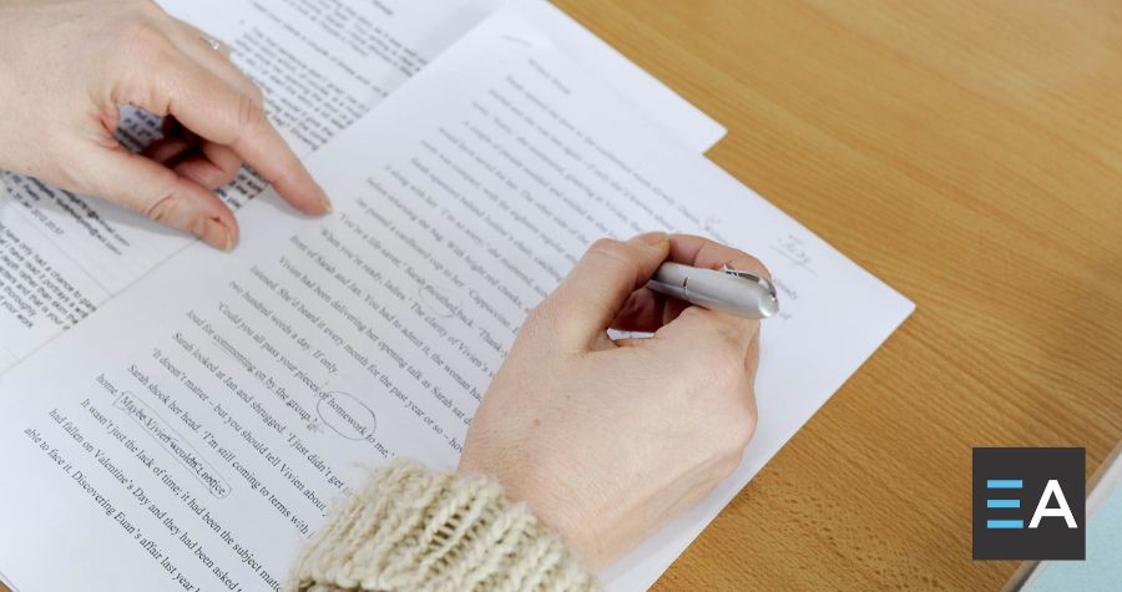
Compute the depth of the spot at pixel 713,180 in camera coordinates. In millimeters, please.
About 638 mm from the camera.
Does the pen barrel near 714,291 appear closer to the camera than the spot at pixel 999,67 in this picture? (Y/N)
Y
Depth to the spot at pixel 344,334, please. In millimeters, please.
Estimated at 587 mm.
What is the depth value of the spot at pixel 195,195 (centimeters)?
The spot at pixel 195,195 sits about 59.8 cm away.
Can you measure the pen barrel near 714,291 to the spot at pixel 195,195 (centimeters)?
Roughly 22.3 cm.
